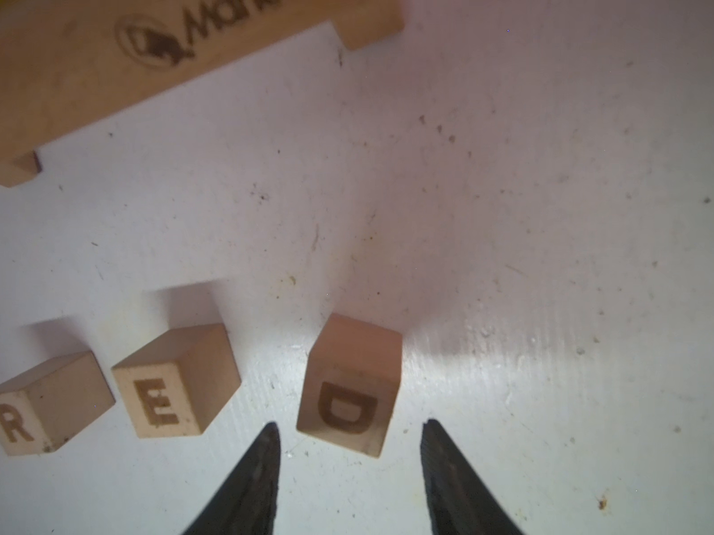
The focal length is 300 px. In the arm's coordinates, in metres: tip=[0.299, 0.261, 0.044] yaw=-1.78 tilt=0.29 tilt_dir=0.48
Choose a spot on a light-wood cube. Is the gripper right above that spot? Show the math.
Light-wood cube: pixel (352, 377)
Where the gripper would land: (358, 438)
Error right in the picture ≈ -0.002 m
Error up in the picture ≈ 0.019 m
Picture right, in the arm's axes = (cos(yaw), sin(yaw)) = (cos(-1.78), sin(-1.78)) = (-0.208, -0.978)
Picture up, in the arm's axes = (-sin(yaw), cos(yaw)) = (0.978, -0.208)
Move = error right * picture right + error up * picture up = -0.002 * (-0.208, -0.978) + 0.019 * (0.978, -0.208) = (0.019, -0.002) m
Goal = tip + move = (0.299, 0.261) + (0.019, -0.002) = (0.318, 0.259) m
Distance to move = sqrt(0.019^2 + (-0.002)^2) = 0.019 m
Lined up (within 0.02 m)? 0.019 < 0.02, so yes
